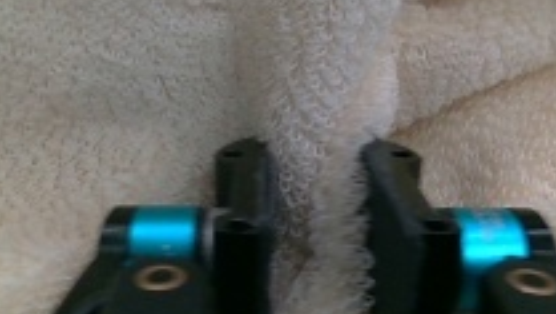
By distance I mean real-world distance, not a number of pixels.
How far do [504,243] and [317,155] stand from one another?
39 mm

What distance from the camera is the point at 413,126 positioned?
0.432ft

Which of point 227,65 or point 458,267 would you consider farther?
point 227,65

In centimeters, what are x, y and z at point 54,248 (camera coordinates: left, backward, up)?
(4.3, -10.9, -1.8)

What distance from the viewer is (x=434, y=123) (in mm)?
130

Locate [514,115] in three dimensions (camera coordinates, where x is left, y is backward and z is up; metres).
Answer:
(-0.051, -0.125, 0.009)

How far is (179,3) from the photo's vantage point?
115 mm

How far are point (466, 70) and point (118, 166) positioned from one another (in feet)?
0.25

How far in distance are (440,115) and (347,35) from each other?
4.0 centimetres

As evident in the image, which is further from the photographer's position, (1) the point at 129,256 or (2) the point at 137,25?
(2) the point at 137,25

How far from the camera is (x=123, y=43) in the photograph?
4.48 inches

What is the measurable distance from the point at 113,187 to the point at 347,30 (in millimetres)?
56

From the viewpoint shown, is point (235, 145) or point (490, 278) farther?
point (235, 145)

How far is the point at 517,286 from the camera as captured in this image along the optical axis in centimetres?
7.1

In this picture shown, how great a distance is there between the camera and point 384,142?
0.362 ft

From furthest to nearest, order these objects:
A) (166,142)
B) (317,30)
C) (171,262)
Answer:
(166,142) → (317,30) → (171,262)

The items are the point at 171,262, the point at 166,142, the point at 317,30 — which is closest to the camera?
the point at 171,262

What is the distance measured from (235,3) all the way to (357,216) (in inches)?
1.91

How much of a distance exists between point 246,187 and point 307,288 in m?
0.03

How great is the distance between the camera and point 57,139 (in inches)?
4.61

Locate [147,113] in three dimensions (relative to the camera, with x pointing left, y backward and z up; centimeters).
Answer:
(2.8, -12.2, 0.9)

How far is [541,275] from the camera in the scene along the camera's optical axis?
0.239 feet

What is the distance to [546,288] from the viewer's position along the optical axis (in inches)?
2.82
